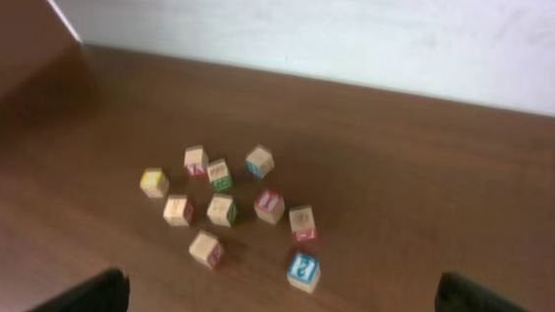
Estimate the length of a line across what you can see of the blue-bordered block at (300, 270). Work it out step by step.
Real span ≈ 3.4 cm
Opposite edges: (291, 266), (318, 278)
Span in pixels = √((318 - 291)² + (278 - 266)²) = 30 px
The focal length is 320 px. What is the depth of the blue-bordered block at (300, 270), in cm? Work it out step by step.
Distance from the camera = focal length · real span / span in pixels = 320 · 3.4 / 30 = 36.3 cm
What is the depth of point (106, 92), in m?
0.761
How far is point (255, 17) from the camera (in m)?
0.613
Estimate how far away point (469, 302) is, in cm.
7.8
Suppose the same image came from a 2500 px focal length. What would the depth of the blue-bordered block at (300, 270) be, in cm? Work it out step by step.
Distance from the camera = focal length · real span / span in pixels = 2500 · 3.4 / 30 = 283.3 cm
